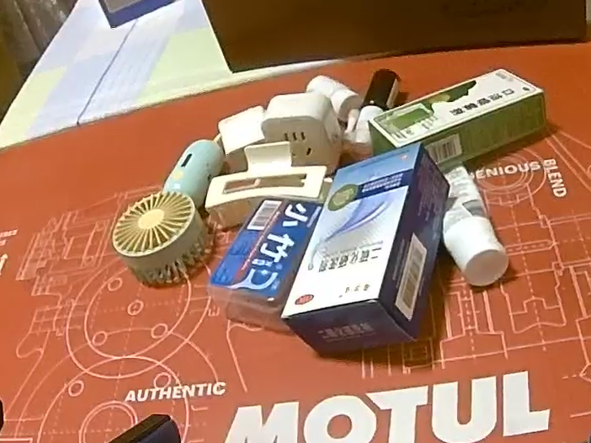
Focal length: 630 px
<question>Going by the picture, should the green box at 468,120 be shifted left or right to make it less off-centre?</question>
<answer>left</answer>
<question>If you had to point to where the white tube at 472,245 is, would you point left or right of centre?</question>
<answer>right</answer>
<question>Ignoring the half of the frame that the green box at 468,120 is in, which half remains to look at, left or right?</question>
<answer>left</answer>
